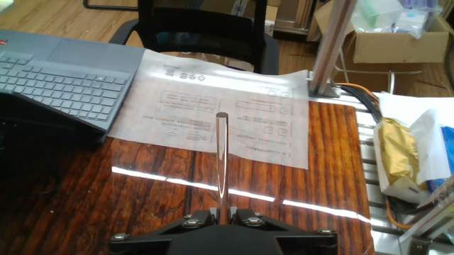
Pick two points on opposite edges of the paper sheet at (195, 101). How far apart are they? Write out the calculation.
Physical size ~ 34.5 cm
Edges: (129, 91), (308, 120)
Size in the image = sqrt((308 - 129)**2 + (120 - 91)**2) = 181 px
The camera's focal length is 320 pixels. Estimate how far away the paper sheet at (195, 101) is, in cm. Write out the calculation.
Depth = focal length * physical size / size in the image = 320 * 34.5 / 181 = 61.0 cm
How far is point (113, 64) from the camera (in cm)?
64.8
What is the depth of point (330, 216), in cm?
47.8
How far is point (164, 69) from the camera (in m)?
0.668
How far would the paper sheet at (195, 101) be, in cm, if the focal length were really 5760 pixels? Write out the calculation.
Depth = focal length * physical size / size in the image = 5760 * 34.5 / 181 = 1097.9 cm
